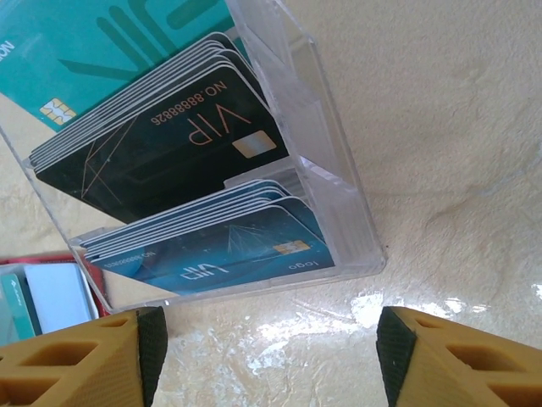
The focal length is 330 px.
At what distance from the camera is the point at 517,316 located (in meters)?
0.115

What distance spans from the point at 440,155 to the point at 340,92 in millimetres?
43

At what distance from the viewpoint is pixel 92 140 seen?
9.8cm

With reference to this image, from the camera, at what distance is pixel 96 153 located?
0.103 meters

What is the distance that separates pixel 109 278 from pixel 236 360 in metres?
0.093

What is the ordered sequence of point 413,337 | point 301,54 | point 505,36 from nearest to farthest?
point 413,337 < point 505,36 < point 301,54

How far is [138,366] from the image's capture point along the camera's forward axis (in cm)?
7.8

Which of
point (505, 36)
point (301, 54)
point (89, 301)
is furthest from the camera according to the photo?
point (89, 301)

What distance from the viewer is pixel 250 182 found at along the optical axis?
0.297 feet

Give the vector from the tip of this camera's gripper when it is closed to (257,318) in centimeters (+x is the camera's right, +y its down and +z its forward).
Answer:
(-0.6, 2.3, 6.8)

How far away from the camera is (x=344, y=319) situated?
0.143 m

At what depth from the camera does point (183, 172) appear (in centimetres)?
10.9

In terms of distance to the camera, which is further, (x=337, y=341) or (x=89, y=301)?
(x=89, y=301)

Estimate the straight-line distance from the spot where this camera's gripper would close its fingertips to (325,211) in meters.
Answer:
0.035

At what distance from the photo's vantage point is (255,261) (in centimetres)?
12.3

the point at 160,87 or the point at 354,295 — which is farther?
the point at 354,295

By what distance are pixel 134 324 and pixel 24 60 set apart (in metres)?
0.087

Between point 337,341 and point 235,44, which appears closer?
point 235,44

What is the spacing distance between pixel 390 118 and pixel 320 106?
2.7cm

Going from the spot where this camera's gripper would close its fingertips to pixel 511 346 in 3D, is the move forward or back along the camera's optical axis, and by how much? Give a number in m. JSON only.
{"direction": "back", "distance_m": 0.025}

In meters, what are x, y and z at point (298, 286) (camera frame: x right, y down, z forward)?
(0.013, 0.038, 0.149)

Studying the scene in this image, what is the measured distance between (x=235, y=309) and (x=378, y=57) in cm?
12.9

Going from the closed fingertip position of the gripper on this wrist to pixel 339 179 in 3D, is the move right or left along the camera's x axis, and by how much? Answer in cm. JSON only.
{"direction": "right", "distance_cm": 2.6}

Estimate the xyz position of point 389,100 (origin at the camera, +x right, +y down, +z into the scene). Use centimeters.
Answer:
(4.3, -3.6, 11.9)

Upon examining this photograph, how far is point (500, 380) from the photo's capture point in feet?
0.190

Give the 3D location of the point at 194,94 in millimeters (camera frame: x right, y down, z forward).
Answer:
(-19, -27, 83)

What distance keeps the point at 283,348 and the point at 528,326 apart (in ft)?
0.321
